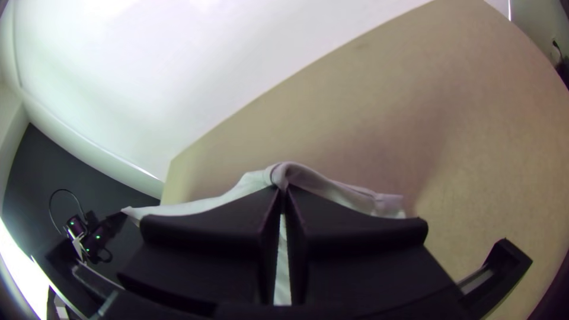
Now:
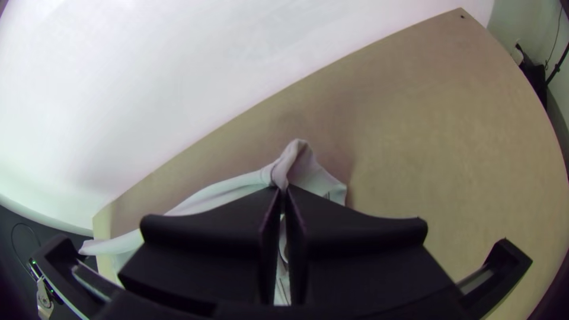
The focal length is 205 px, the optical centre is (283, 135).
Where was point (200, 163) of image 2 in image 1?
[306, 77]
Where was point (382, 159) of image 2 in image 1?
[412, 55]
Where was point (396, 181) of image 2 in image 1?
[420, 63]
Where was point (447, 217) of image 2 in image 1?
[453, 78]
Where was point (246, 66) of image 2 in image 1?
[340, 22]
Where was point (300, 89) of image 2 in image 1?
[370, 34]
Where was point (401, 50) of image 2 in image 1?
[424, 13]
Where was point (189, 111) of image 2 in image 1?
[303, 47]
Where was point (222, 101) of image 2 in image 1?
[324, 42]
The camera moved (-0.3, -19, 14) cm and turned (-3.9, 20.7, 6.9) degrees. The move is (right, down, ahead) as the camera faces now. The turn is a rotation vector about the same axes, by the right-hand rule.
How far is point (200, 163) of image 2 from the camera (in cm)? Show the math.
Same point in image 1: (306, 77)
Lens distortion: too large to triangulate
Depth ≈ 26.9 cm
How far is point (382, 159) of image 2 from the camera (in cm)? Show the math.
Same point in image 1: (412, 55)
Lens distortion: too large to triangulate
Depth ≈ 16.9 cm
